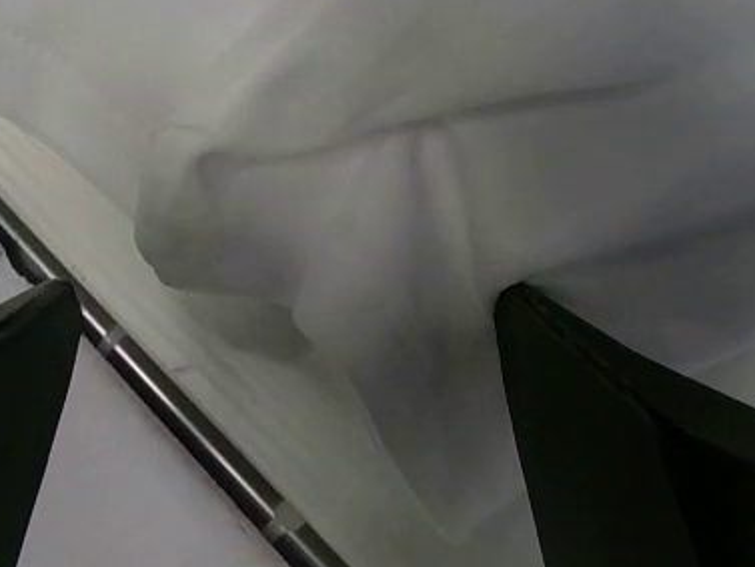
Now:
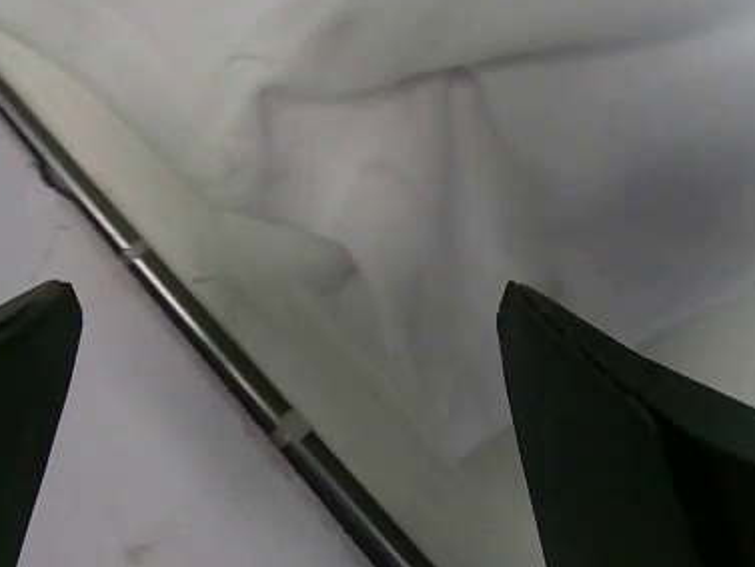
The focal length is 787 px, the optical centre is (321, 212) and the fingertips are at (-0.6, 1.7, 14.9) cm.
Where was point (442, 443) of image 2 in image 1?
[444, 523]
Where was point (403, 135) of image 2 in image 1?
[368, 195]
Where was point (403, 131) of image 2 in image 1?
[368, 191]
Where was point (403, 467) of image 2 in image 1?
[402, 560]
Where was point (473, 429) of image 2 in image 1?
[477, 506]
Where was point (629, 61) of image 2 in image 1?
[618, 105]
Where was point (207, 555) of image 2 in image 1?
out of view
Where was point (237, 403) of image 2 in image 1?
[225, 496]
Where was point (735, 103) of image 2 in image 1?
[737, 149]
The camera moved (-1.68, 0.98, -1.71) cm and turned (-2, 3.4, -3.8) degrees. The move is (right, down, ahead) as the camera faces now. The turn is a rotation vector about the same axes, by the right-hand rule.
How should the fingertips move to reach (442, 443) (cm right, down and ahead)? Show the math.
Same point in image 1: (444, 523)
Lens distortion: small
With the camera's turn undone = (444, 523) rotated by (2, -3.4, 3.8) degrees = (376, 495)
Shift in x = 376 - 442 = -66 px
Pixels from centre = 376 - 321 = 55 px
Depth = (focal length × move right - pixels from centre × move ahead) / shift = (787 × (-1.68) - 55 × (-1.71)) / (-66) = (-1322.16 - (-94.05)) / (-66) = -1228.11 / (-66) = 18.6 cm
Right of the camera = (x - centre x) × depth / focal length = (442 - 321) × 18.6 / 787 = 2.9 cm
Down from the camera = (y - centre y) × depth / focal length = (443 - 212) × 18.6 / 787 = 5.5 cm
From the fingertips = (right, down, depth) - fingertips = (2.9, 5.5, 18.6) - (-0.6, 1.7, 14.9) = (3.5, 3.8, 3.7) cm
Would closing now pinch that exact spot? no
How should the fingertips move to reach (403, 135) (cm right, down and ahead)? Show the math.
Same point in image 1: (368, 195)
Lens distortion: small
With the camera's turn undone = (368, 195) rotated by (2, -3.4, 3.8) degrees = (323, 169)
Shift in x = 323 - 403 = -80 px
Pixels from centre = 323 - 321 = 2 px
Depth = (focal length × move right - pixels from centre × move ahead) / shift = (787 × (-1.68) - 2 × (-1.71)) / (-80) = (-1322.16 - (-3.42)) / (-80) = -1318.74 / (-80) = 16.5 cm
Right of the camera = (x - centre x) × depth / focal length = (403 - 321) × 16.5 / 787 = 1.7 cm
Down from the camera = (y - centre y) × depth / focal length = (135 - 212) × 16.5 / 787 = -1.6 cm
From the fingertips = (right, down, depth) - fingertips = (1.7, -1.6, 16.5) - (-0.6, 1.7, 14.9) = (2.3, -3.3, 1.6) cm
Would closing now pinch that exact spot? no
